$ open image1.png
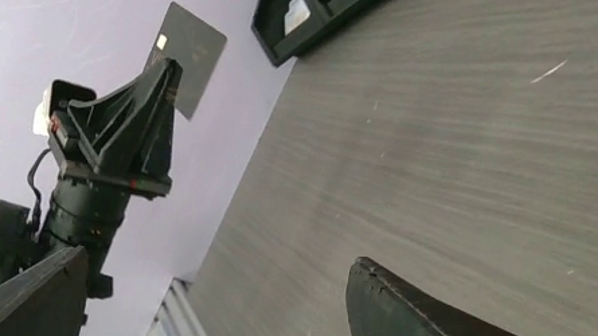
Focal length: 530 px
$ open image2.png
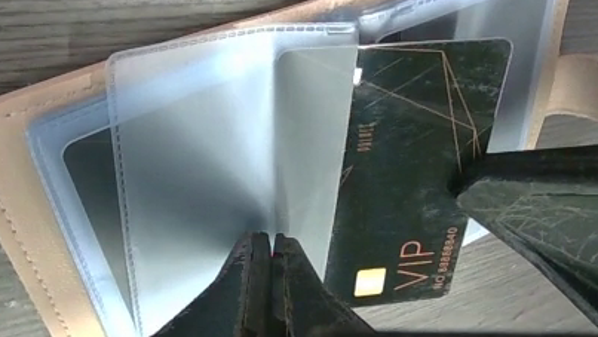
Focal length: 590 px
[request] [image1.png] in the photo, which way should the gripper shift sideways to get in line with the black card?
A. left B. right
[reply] A
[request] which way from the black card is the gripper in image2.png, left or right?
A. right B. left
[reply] B
